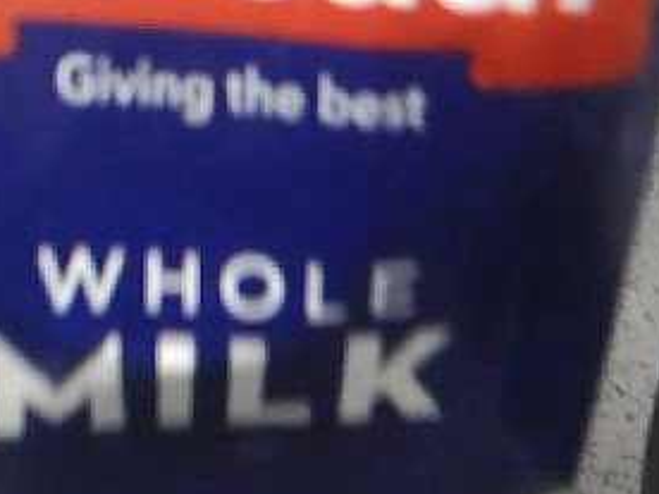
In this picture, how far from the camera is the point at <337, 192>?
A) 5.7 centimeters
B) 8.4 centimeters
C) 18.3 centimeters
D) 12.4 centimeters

B)

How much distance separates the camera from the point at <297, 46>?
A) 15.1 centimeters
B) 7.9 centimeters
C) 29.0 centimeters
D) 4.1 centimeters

B)

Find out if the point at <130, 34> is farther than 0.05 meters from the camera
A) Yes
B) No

A)

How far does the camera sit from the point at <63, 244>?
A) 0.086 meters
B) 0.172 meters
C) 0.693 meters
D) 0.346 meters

A)

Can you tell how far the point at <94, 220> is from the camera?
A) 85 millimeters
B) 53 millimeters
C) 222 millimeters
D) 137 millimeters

A)

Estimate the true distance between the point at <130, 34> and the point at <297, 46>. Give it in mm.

12 millimeters

